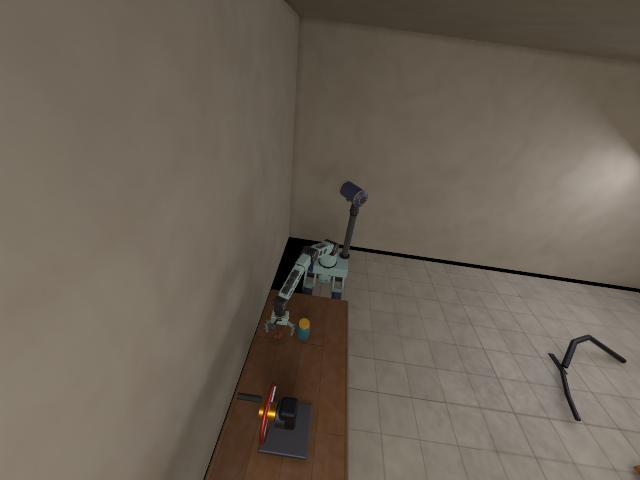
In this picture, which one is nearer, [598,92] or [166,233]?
[166,233]

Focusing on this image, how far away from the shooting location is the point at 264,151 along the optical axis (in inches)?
73.78

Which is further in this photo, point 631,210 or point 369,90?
point 631,210

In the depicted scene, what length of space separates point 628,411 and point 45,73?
421.7cm

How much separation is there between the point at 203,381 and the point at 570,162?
422.7 cm

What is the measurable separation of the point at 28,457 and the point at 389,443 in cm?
206.3

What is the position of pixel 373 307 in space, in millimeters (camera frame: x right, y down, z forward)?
(632, 797, 2905)

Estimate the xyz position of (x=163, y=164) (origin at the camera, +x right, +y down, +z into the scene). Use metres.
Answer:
(-0.500, -0.241, 0.786)

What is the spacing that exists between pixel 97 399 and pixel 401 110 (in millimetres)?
3169

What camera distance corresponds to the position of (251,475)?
1.034 m

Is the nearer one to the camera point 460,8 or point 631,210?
point 460,8

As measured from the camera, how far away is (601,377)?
2.500m

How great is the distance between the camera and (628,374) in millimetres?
2563

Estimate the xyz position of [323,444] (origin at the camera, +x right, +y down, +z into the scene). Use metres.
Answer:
(0.016, 0.952, 1.145)

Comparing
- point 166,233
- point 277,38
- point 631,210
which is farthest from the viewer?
point 631,210

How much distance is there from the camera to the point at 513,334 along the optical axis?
2.815 m

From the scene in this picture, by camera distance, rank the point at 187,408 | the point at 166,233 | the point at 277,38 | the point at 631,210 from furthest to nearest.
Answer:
1. the point at 631,210
2. the point at 277,38
3. the point at 187,408
4. the point at 166,233

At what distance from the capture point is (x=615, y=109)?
2.546m

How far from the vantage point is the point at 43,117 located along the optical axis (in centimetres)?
45.1

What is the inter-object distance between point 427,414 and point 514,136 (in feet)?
9.880

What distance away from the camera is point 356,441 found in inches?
72.55

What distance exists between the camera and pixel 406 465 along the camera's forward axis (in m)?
1.762

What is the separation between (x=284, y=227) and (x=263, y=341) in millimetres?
1973
